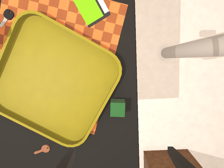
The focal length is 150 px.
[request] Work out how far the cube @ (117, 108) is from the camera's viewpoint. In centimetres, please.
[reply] 30.4 centimetres.
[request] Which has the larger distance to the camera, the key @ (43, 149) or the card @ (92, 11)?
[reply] The key.
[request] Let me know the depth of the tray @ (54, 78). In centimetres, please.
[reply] 32.4 centimetres.
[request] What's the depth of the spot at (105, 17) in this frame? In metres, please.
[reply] 0.304 metres.
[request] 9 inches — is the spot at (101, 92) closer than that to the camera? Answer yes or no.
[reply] No.
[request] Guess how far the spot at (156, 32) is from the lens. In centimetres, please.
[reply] 120.9 centimetres.
